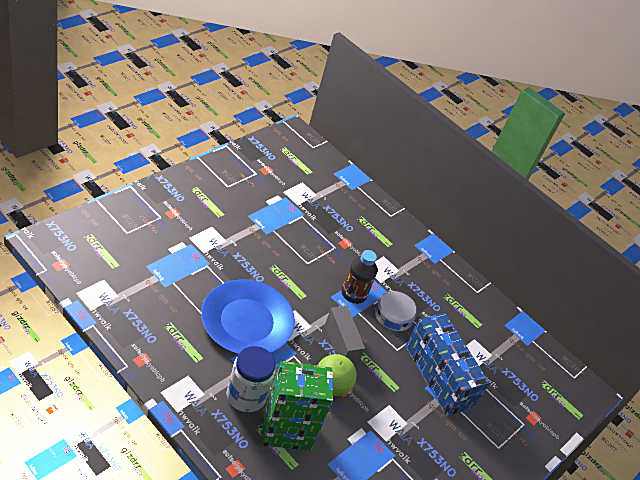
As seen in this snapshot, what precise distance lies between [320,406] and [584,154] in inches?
108.21

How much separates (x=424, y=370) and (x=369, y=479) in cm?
26.7

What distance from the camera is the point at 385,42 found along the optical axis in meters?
3.893

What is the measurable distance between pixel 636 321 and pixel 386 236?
56.6 cm

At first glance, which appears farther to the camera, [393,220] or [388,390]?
[393,220]

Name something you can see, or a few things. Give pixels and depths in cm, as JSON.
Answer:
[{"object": "jar", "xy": [251, 379], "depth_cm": 144.1}, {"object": "can", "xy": [395, 311], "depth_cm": 171.6}]

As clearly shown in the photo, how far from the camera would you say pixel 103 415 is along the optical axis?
237.3 centimetres

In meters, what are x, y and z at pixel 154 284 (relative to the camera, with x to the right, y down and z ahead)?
(-0.332, 0.089, 1.669)

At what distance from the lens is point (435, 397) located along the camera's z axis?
163.4 cm

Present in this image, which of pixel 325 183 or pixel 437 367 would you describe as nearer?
pixel 437 367

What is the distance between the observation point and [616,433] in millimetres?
2738

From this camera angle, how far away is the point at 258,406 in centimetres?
151.0

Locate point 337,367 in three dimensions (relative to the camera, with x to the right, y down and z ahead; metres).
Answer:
(0.032, 0.236, 1.543)

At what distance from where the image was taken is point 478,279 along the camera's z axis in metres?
1.883

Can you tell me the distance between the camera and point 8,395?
7.710ft

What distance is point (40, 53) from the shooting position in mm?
2732

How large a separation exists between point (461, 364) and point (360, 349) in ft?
0.637

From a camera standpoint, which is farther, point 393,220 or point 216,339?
point 393,220
